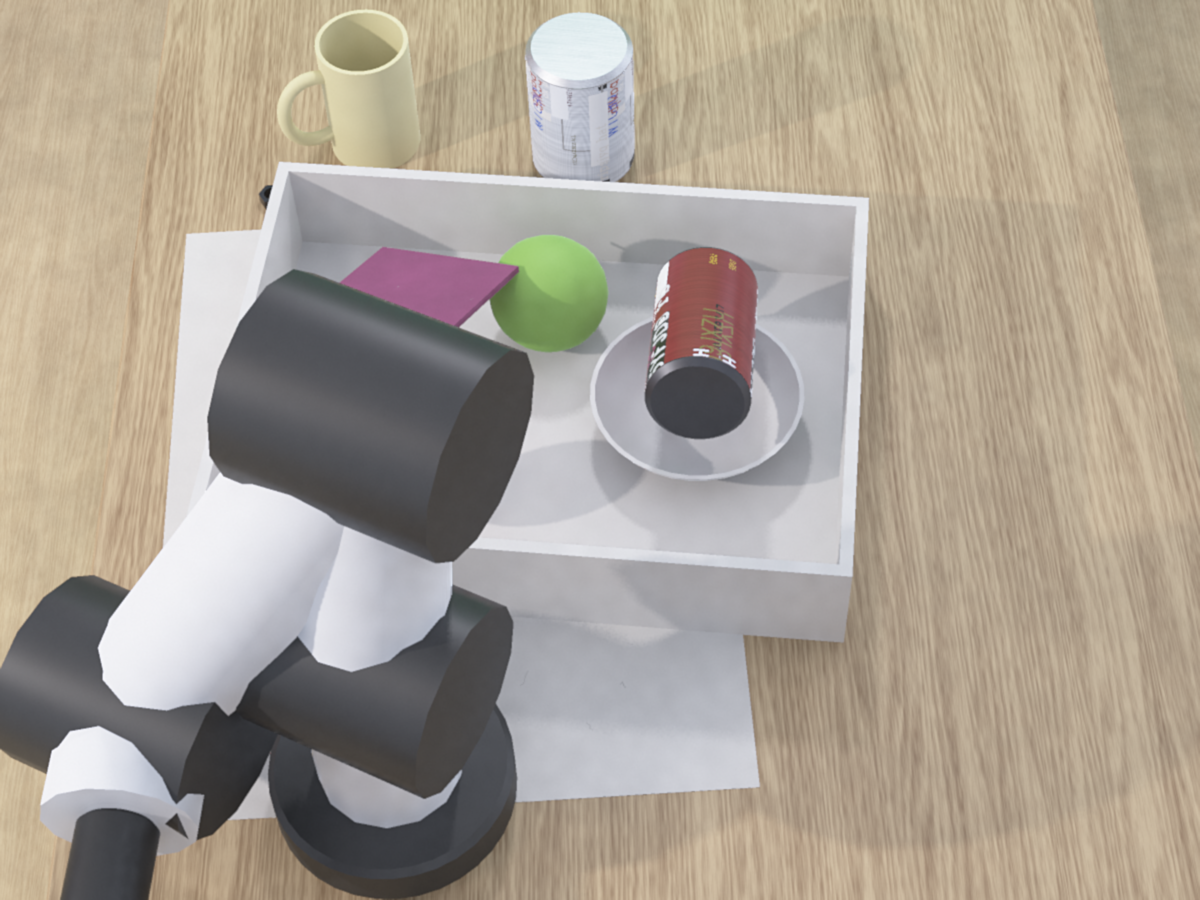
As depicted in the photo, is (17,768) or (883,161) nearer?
(883,161)

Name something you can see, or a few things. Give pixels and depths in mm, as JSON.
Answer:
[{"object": "can", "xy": [702, 344], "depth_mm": 1314}]

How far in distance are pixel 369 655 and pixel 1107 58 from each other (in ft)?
5.898

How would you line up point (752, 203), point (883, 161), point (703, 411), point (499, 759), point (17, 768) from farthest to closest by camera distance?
1. point (17, 768)
2. point (883, 161)
3. point (752, 203)
4. point (703, 411)
5. point (499, 759)

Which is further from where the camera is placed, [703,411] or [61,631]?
[703,411]

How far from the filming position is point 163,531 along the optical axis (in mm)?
1383

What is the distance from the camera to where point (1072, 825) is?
1.247 metres

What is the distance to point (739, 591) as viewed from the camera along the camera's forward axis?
4.225ft

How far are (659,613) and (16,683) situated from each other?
39.0 cm

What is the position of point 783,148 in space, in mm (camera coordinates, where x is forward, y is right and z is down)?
(1568, 134, -219)

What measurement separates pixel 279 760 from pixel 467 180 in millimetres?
428

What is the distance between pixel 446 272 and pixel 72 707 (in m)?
0.413

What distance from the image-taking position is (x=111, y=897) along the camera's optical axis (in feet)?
3.577

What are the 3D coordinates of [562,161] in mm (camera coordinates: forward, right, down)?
(1521, -26, -204)

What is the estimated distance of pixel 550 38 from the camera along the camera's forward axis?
1.483 m

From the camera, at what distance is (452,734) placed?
113.2cm

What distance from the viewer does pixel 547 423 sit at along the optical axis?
1422mm

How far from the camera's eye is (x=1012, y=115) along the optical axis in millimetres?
1582
